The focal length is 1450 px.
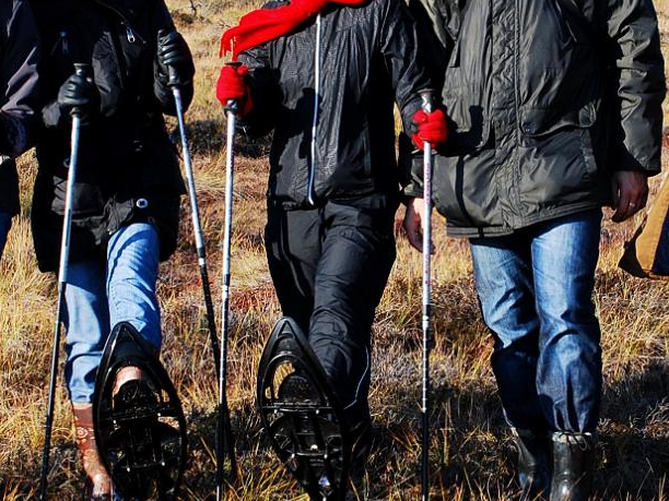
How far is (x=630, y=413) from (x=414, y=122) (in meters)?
1.88

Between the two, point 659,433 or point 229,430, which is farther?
point 659,433

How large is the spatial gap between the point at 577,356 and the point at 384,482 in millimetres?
854

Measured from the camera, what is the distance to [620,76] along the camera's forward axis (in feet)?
14.1

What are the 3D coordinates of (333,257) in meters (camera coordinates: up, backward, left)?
(-0.02, -4.36, 0.00)

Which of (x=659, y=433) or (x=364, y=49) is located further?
(x=659, y=433)

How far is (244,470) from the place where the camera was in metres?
4.70

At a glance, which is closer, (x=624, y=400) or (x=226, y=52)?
(x=226, y=52)

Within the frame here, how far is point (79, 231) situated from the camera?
177 inches

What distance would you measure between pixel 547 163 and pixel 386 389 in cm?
188

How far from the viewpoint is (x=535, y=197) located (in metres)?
4.24

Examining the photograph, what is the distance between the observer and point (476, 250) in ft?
14.6

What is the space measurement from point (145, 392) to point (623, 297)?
3582 mm

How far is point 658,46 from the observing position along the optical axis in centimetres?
422

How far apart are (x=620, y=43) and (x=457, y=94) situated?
0.52m

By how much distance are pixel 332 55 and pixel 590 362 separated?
121 centimetres

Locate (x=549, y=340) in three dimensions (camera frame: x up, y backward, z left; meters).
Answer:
(-0.27, -4.35, -0.65)

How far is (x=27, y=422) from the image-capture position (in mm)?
5340

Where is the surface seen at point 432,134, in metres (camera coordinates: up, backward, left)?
(0.34, -4.26, -0.29)

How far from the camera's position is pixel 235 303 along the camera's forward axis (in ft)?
24.3

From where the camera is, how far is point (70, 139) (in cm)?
453
